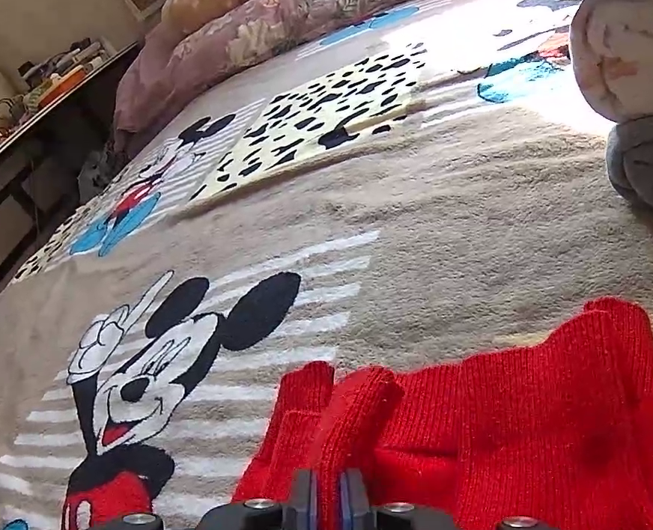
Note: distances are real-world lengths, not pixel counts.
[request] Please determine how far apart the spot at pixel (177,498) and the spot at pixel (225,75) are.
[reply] 41.5 inches
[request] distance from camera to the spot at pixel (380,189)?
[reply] 15.4 inches
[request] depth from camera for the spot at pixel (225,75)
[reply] 45.2 inches
